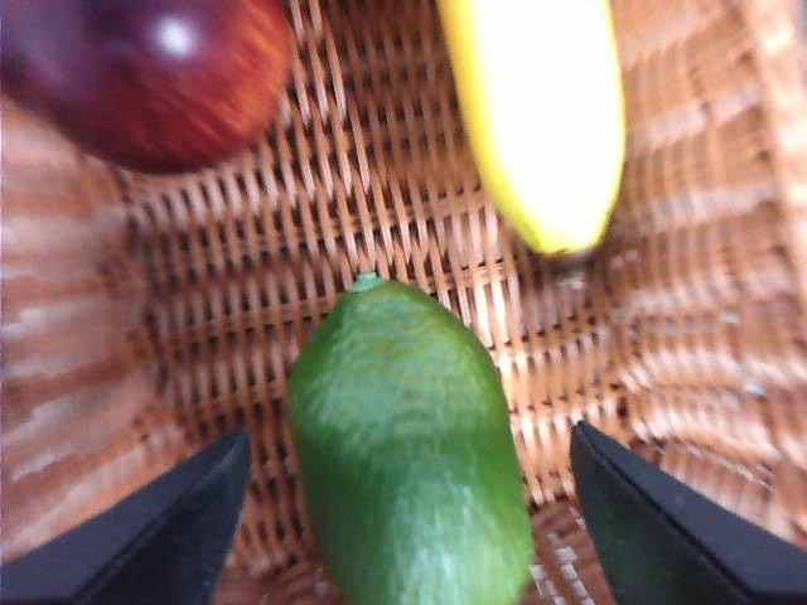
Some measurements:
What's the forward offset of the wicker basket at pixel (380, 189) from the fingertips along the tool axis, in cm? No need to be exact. It's 7cm.
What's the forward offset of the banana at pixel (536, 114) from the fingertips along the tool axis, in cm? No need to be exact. It's 4cm.
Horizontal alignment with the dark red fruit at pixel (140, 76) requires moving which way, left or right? It's left for the dark red fruit at pixel (140, 76).
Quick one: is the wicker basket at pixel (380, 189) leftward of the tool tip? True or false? True.
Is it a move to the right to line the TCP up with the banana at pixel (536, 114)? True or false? True.
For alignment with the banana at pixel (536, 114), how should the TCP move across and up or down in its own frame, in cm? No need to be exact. To line the gripper up with the banana at pixel (536, 114) in its own frame, it should move 3cm right and 7cm up.
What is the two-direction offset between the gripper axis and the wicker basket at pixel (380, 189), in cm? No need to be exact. Aligning the claw with the wicker basket at pixel (380, 189) in the gripper's own frame takes 1cm left and 4cm up.
